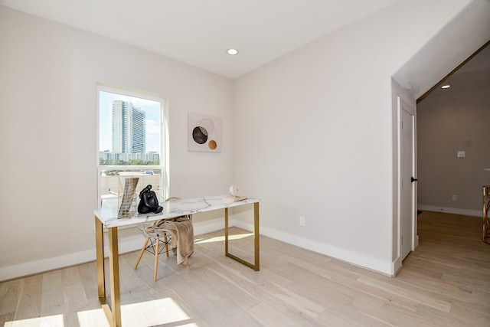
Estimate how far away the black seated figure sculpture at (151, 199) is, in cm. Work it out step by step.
Opposite edges: (150, 184), (150, 213)
Actual span ≈ 22.4 cm
Apparent span = 213 - 184 = 29 px
Focal length ≈ 220 px
Distance = focal length * actual span / apparent span = 220 * 22.4 / 29 = 169.9 cm
